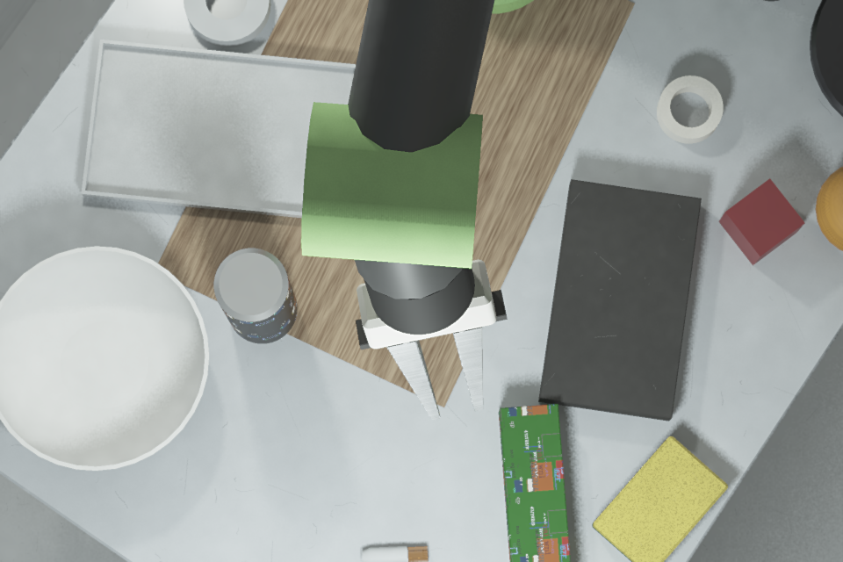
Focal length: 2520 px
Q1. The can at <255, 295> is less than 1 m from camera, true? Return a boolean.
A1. False

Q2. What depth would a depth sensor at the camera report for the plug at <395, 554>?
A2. 1.88 m

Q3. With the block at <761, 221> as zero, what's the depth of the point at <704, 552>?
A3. 0.65 m

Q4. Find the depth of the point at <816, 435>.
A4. 2.55 m

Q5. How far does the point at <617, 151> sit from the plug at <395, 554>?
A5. 0.35 m

